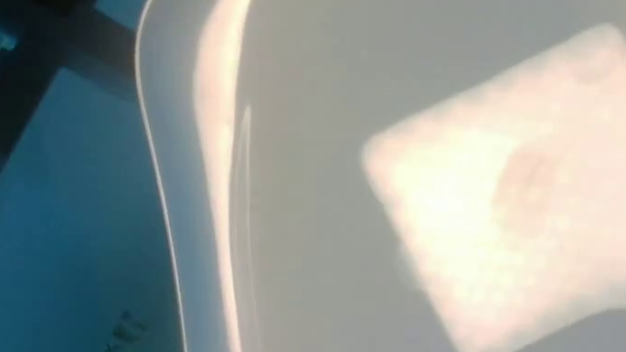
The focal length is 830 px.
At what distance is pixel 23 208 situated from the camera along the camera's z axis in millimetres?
1512

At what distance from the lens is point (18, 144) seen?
150.7cm

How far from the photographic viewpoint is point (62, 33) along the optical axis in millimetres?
1397

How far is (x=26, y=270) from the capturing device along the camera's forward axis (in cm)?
151.4

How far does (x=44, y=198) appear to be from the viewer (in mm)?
1523

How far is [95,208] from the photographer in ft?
5.105

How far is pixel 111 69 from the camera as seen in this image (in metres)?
1.449

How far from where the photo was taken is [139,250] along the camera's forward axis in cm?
158.5
